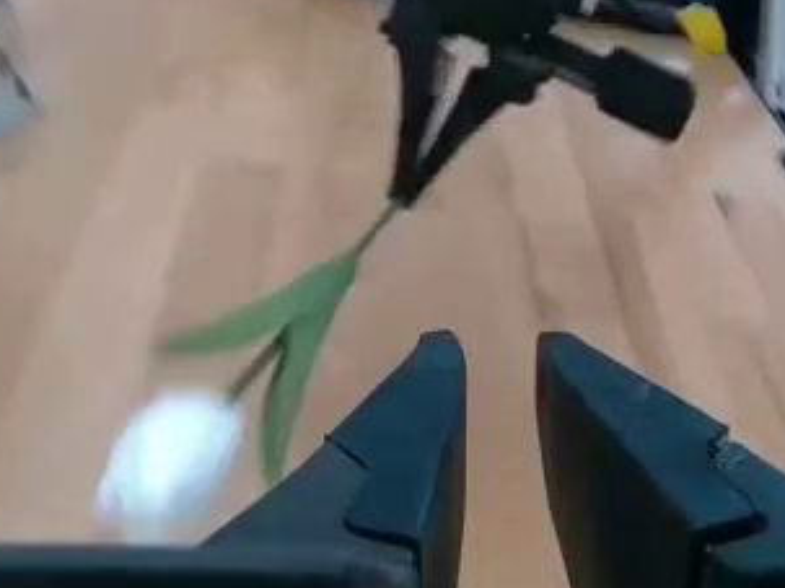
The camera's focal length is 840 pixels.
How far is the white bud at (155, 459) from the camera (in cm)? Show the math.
Real size ~ 4.7 cm
Endpoints: (117, 443), (222, 487)
Size in pixels = sqrt((222 - 117)**2 + (487 - 443)**2) = 114 px
Distance from the camera = focal length * real size / size in pixels = 840 * 4.7 / 114 = 34.6 cm
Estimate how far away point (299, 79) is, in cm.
60.1
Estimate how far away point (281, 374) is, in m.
0.385
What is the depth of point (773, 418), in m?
0.422
